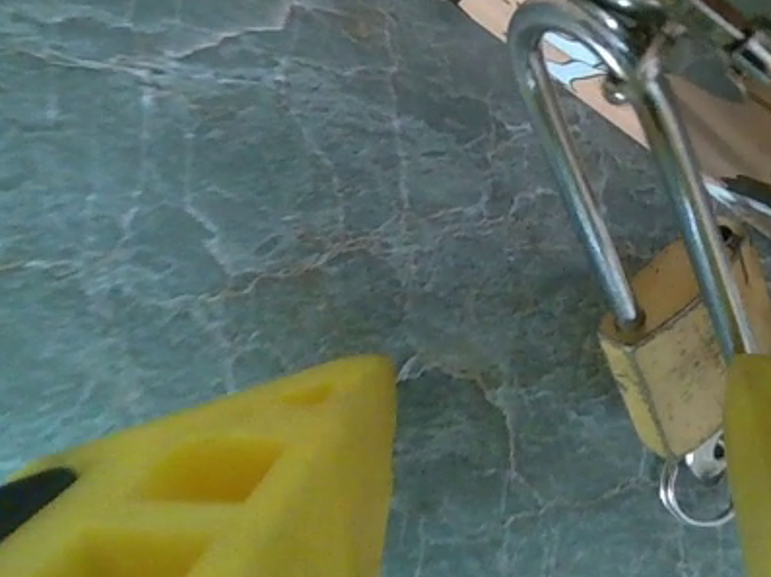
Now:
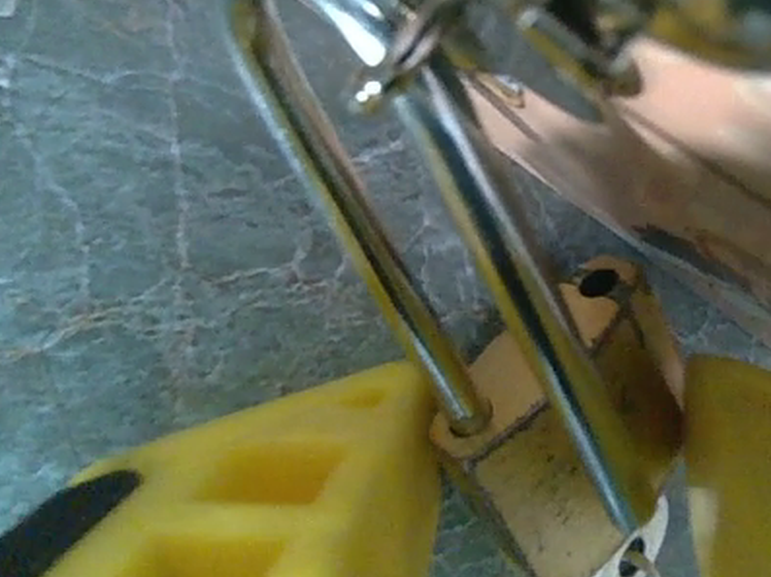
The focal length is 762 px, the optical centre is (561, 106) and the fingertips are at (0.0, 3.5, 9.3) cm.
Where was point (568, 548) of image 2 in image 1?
[687, 420]
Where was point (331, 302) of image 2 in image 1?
[507, 232]
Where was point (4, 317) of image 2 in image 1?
[291, 243]
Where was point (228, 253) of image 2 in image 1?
[435, 197]
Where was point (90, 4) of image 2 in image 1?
[333, 19]
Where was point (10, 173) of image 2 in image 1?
[288, 142]
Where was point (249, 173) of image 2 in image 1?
[447, 139]
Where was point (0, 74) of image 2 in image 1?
[278, 72]
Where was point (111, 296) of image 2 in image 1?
[359, 228]
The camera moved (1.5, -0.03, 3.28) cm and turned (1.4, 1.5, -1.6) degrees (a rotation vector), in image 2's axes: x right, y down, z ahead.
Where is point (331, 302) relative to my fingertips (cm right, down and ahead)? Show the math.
Match in image 1: (507, 232)
Lens distortion: small
Corrected for the turn = (507, 232) rotated by (-1.4, -1.5, 1.6) degrees = (483, 250)
Parallax in x = 483 - 331 = 152 px
Pixels from centre = 483 - 561 = -78 px
Depth = (focal length × move right - pixels from centre × move ahead) / parallax = (762 × 1.5 - (-78) × 3.28) / 152 = (1143 - (-255.84)) / 152 = 1398.84 / 152 = 9.2 cm
Right of the camera = (x - centre x) × depth / focal length = (331 - 561) × 9.2 / 762 = -2.8 cm
Down from the camera = (y - centre y) × depth / focal length = (302 - 106) × 9.2 / 762 = 2.4 cm
Offset = (right, down, depth) - fingertips = (-2.8, 2.4, 9.2) - (0.0, 3.5, 9.3) = (-2.8, -1.1, -0.1) cm
Between the fingers? maybe
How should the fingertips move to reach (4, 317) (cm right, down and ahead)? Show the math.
Match in image 1: (291, 243)
Lens distortion: small
Corrected for the turn = (291, 243) rotated by (-1.4, -1.5, 1.6) degrees = (263, 256)
Parallax in x = 263 - 4 = 259 px
Pixels from centre = 263 - 561 = -298 px
Depth = (focal length × move right - pixels from centre × move ahead) / parallax = (762 × 1.5 - (-298) × 3.28) / 259 = (1143 - (-977.44)) / 259 = 2120.44 / 259 = 8.2 cm
Right of the camera = (x - centre x) × depth / focal length = (4 - 561) × 8.2 / 762 = -6.0 cm
Down from the camera = (y - centre y) × depth / focal length = (317 - 106) × 8.2 / 762 = 2.3 cm
Offset = (right, down, depth) - fingertips = (-6.0, 2.3, 8.2) - (0.0, 3.5, 9.3) = (-6.0, -1.2, -1.1) cm
Between the fingers? no
